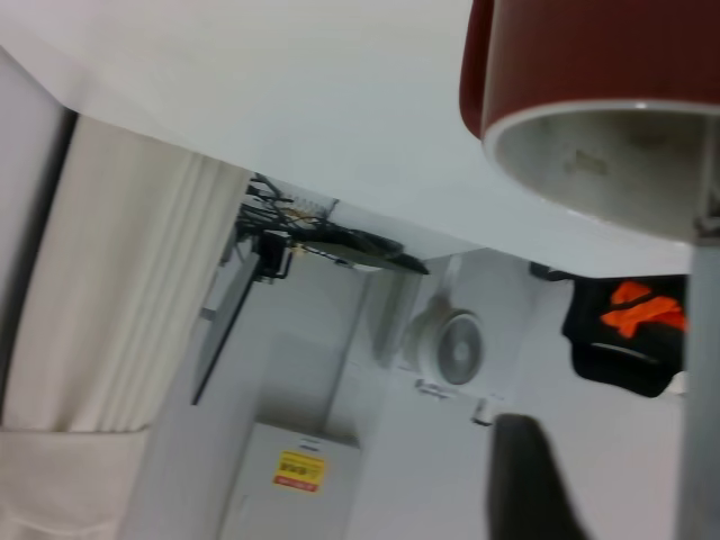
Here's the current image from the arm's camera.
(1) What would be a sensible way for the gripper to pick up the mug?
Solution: Grip its rim or handle gently
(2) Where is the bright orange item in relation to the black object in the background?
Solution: The bright orange item is on or in the black object.
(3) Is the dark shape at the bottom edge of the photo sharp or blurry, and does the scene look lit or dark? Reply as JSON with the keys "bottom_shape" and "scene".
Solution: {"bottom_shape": "blurry", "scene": "lit"}
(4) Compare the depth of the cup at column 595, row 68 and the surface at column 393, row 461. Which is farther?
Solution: I'd go with the surface at column 393, row 461.
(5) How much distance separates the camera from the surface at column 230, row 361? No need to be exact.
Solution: Its depth is about 3.4 meters.
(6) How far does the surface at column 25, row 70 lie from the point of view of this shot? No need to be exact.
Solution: I'd say 0.6 meters.
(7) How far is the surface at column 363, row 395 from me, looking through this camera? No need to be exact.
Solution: 3.5 meters or so.
